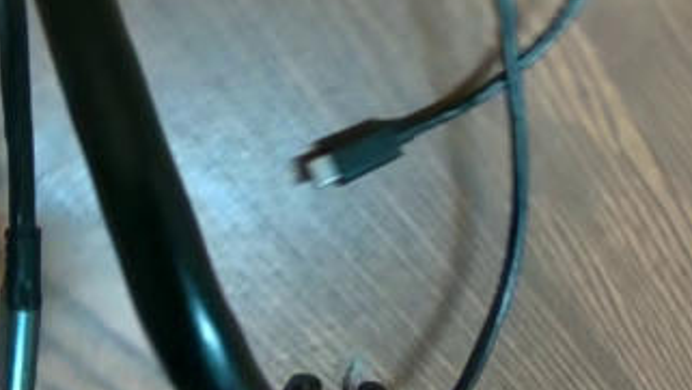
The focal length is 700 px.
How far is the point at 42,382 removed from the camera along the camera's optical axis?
0.16 metres

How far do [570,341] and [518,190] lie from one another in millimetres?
62

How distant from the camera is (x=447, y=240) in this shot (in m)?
0.22

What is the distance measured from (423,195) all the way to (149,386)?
3.74 inches

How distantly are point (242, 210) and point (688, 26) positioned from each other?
205mm

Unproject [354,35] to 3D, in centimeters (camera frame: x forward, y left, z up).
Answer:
(19.7, -0.2, 4.5)

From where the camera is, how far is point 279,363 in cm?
19.2

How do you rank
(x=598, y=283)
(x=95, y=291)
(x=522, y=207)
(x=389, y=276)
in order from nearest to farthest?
(x=95, y=291)
(x=389, y=276)
(x=522, y=207)
(x=598, y=283)

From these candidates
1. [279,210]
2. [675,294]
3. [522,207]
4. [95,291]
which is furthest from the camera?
[675,294]

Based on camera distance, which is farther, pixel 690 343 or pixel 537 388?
pixel 690 343

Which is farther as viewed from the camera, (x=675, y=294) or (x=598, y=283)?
(x=675, y=294)

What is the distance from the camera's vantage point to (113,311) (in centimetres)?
16.8

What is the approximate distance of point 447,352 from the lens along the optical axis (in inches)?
8.81

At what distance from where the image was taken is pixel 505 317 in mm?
236

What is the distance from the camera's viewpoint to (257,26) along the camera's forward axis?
182 mm

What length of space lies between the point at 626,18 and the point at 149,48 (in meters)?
0.18

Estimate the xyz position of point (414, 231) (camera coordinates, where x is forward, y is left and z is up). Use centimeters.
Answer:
(21.4, -2.1, -1.1)

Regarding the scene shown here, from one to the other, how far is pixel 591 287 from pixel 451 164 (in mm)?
82

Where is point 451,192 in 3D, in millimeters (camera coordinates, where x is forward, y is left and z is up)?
(220, -33, 1)

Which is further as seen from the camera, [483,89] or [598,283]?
[598,283]

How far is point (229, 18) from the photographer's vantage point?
17.8cm

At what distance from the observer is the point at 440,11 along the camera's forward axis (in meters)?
0.21

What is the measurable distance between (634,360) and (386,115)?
15.0 centimetres
